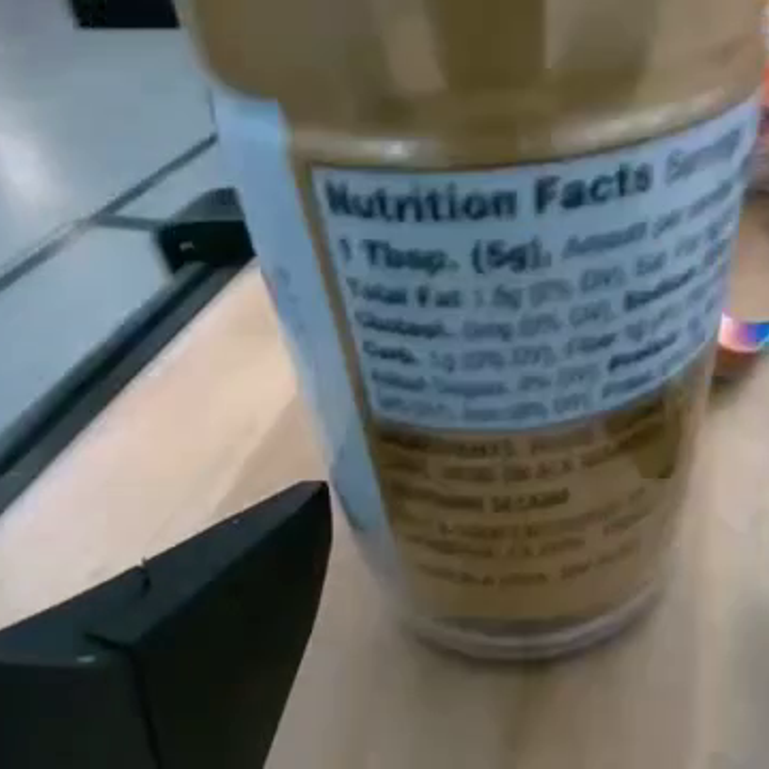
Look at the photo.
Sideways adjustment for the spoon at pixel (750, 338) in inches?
Right 1.9 inches.
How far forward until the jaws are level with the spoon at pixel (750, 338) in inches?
2.0 inches.
